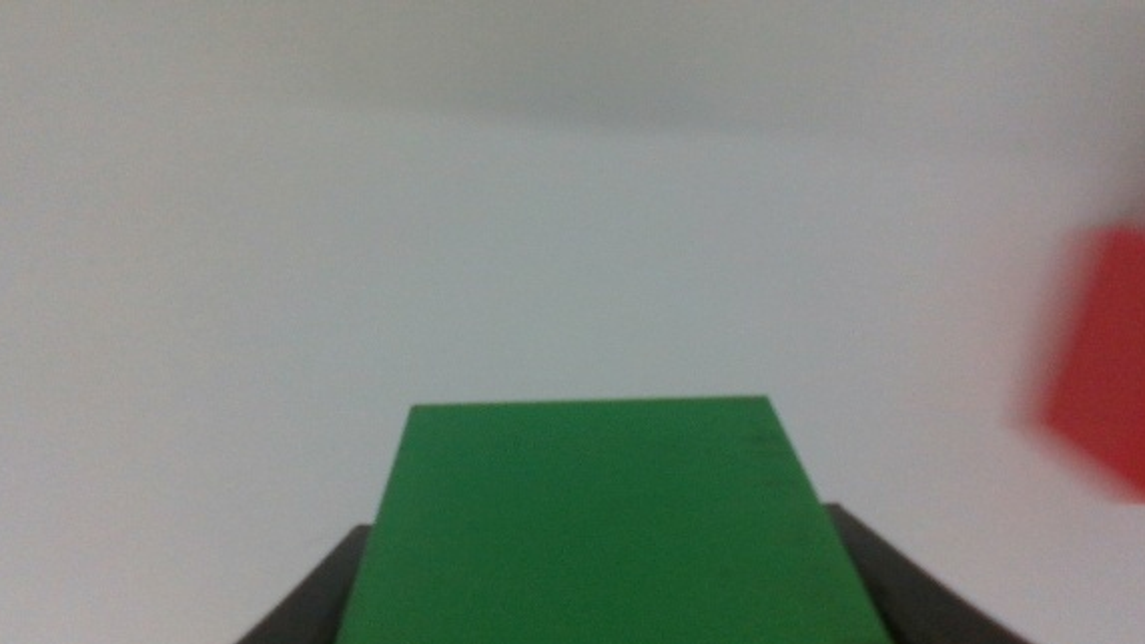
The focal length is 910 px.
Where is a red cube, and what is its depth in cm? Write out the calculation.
Pixel: (1127, 362)
Edges: (1117, 227), (1117, 480)
Apparent span = 480 − 227 = 253 px
Real span ≈ 5.8 cm
Distance from the camera = focal length × real span ÷ apparent span = 910 × 5.8 ÷ 253 = 20.9 cm
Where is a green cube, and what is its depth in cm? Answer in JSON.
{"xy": [610, 532], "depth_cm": 9.5}
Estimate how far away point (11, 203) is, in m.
0.215
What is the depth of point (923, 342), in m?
0.222
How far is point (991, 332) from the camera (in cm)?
22.1
